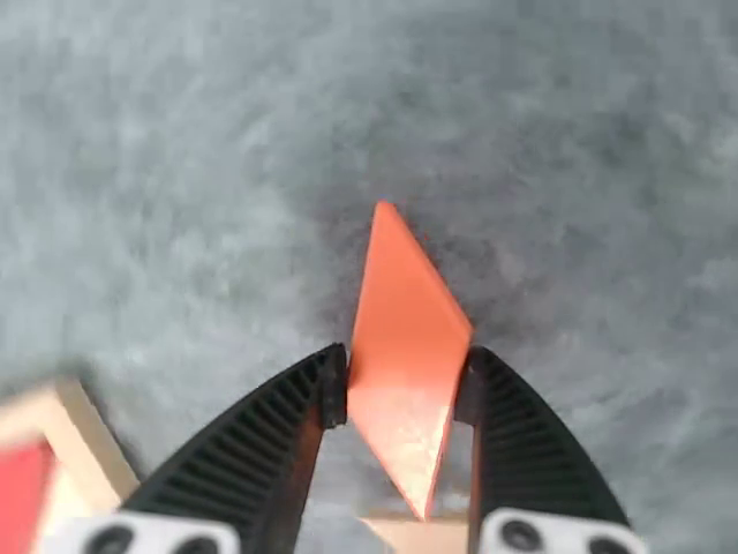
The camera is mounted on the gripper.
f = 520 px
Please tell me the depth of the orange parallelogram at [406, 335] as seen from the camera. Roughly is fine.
The camera is 0.12 metres from the orange parallelogram at [406, 335].
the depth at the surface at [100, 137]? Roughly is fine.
About 0.13 metres from the camera.
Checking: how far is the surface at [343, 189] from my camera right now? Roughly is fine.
About 0.12 metres.
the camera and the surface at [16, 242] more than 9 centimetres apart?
yes
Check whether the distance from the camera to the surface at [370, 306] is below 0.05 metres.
no
